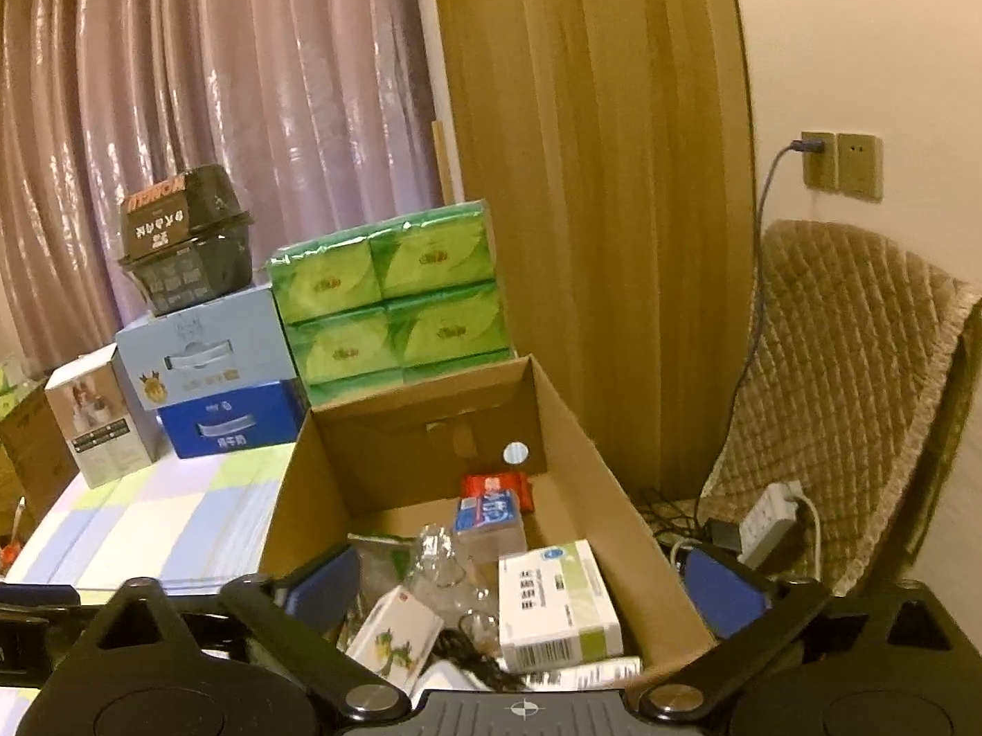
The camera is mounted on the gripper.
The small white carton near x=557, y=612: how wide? about 7.1 centimeters
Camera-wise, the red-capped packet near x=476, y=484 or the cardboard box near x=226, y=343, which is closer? the red-capped packet
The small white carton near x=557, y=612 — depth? about 30.9 centimeters
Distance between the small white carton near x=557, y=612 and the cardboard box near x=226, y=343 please about 53.7 centimeters
